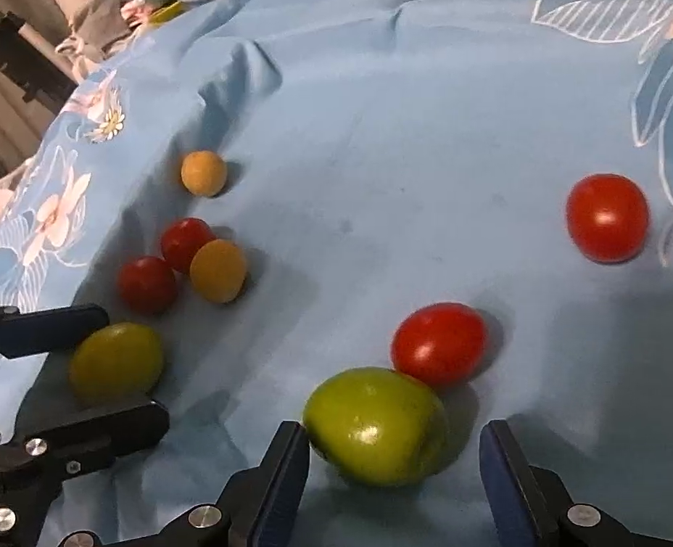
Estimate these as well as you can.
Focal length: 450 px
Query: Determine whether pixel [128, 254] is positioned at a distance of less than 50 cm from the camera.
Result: Yes
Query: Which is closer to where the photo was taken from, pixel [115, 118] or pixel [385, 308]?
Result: Pixel [385, 308]
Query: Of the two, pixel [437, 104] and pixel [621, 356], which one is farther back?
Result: Pixel [437, 104]
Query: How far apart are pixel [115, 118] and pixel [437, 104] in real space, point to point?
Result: 30.2 cm
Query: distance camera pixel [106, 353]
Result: 16.1 cm
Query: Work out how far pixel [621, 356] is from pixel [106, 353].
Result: 18.6 cm
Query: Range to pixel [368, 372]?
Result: 12.0 cm
